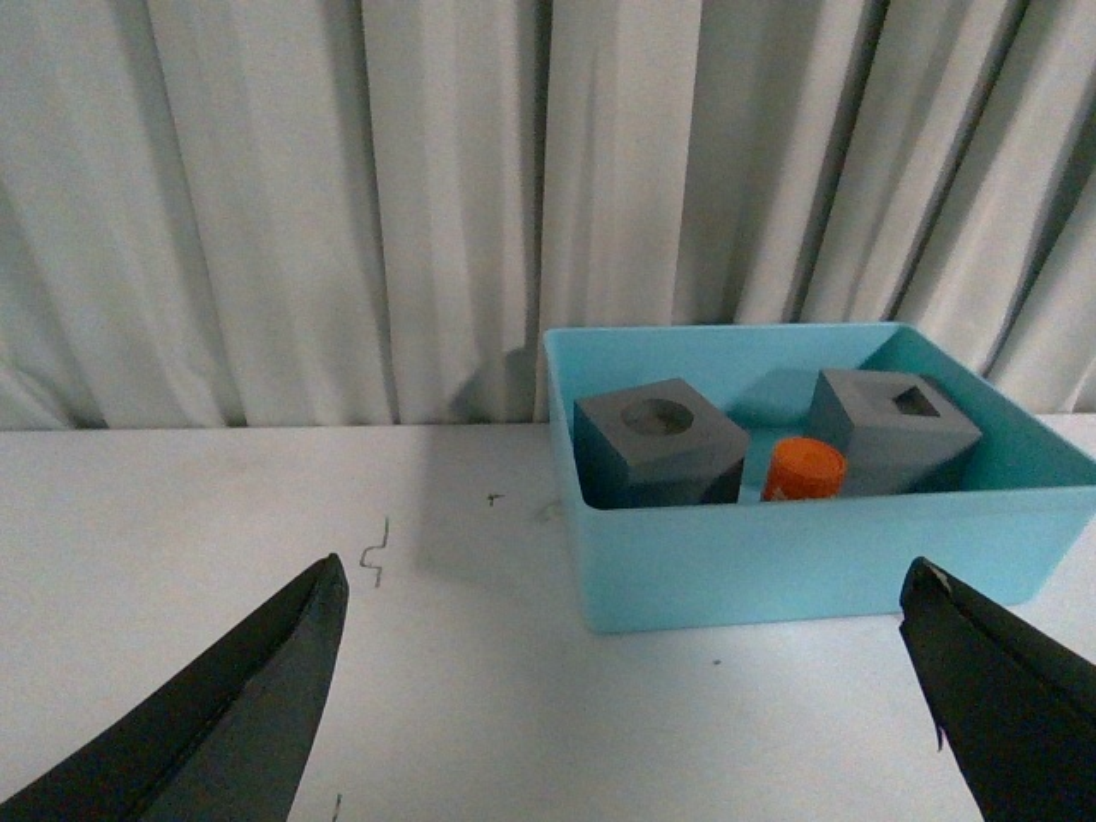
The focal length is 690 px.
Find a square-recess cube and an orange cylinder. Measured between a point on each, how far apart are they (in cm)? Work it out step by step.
Square-recess cube: at (903, 437), depth ≈ 47.0 cm
Orange cylinder: at (809, 466), depth ≈ 44.1 cm
Gap across the image ≈ 7.9 cm
Depth gap = 47.0 - 44.1 = 2.9 cm
Total distance = √(gap across the image² + depth gap²) = √(7.9² + 2.9²) = 8.4 cm
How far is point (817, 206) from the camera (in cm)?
55.3
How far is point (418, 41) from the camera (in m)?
0.447
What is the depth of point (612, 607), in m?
0.404
